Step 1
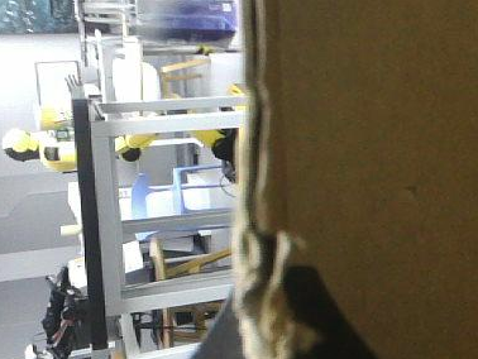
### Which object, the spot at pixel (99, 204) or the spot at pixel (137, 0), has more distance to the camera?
That's the spot at pixel (137, 0).

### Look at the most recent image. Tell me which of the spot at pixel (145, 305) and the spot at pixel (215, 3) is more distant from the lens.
The spot at pixel (215, 3).

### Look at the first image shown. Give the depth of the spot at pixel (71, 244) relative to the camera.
The camera is 6.37 meters from the spot at pixel (71, 244).

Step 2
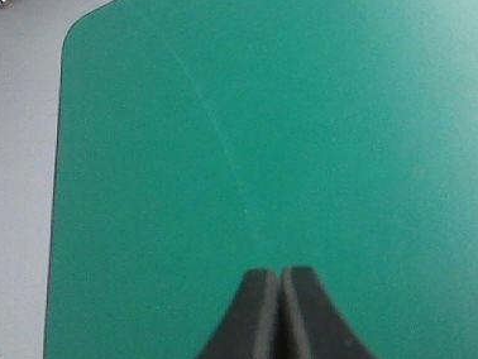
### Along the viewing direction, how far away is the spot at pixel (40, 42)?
Roughly 2.22 meters from the viewpoint.

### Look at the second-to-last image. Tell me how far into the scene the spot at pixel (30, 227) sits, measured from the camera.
About 6.26 meters.

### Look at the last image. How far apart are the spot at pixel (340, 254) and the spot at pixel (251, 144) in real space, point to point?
They're about 0.12 meters apart.

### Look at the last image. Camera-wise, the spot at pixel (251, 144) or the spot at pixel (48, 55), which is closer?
It looks like the spot at pixel (251, 144) is nearer.

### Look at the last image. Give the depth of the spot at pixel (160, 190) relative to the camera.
That's 0.51 meters.

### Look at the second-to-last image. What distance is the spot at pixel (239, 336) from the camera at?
I'd estimate 0.09 meters.

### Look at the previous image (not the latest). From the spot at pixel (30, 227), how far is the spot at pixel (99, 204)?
It's about 4.68 meters.

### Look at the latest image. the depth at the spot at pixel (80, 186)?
I'd say 0.55 meters.

